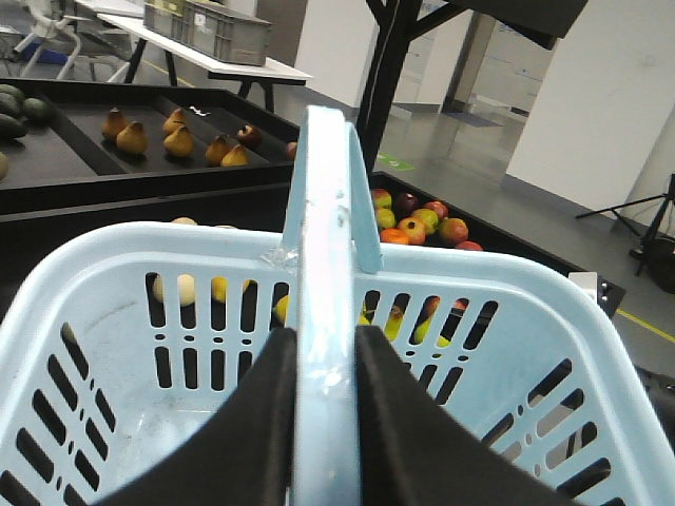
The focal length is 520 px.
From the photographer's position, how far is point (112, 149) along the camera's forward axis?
139.4 centimetres

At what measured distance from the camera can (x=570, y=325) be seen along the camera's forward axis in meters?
0.265

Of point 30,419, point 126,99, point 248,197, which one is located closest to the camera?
point 30,419

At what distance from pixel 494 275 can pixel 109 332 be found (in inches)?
8.09

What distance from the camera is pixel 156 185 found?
1139 mm

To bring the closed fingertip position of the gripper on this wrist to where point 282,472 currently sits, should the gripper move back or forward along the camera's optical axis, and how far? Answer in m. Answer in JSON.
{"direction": "back", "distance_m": 0.048}

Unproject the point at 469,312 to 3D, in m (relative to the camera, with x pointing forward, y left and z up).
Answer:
(0.299, -0.083, -0.047)

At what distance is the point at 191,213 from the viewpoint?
1103mm

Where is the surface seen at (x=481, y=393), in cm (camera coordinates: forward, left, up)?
(32.3, -9.6, -10.0)

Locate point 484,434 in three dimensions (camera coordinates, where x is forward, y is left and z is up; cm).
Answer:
(32.3, -9.8, -12.5)

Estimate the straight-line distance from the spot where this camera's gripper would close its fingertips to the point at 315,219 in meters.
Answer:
0.043

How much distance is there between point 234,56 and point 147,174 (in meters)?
1.675

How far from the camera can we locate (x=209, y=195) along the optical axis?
112.0 centimetres

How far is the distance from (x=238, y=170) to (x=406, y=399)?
1.244m

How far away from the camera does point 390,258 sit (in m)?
0.272

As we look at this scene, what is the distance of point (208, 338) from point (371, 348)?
22.8 cm

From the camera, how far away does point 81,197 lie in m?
1.026

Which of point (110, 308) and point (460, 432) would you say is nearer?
point (460, 432)

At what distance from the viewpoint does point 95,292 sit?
255 millimetres

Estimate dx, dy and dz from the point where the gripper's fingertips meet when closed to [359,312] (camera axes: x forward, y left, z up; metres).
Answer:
(0.200, -0.021, -0.020)

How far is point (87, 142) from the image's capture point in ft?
4.266

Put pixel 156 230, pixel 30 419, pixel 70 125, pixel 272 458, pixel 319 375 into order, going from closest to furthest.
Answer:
pixel 272 458 < pixel 319 375 < pixel 30 419 < pixel 156 230 < pixel 70 125

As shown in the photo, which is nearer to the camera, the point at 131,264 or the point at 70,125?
the point at 131,264

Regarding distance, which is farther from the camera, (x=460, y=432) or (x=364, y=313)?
(x=364, y=313)

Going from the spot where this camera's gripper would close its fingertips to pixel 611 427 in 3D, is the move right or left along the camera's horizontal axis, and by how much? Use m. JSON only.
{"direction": "right", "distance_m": 0.124}

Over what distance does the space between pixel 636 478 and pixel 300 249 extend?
179mm

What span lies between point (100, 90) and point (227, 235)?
64.14 inches
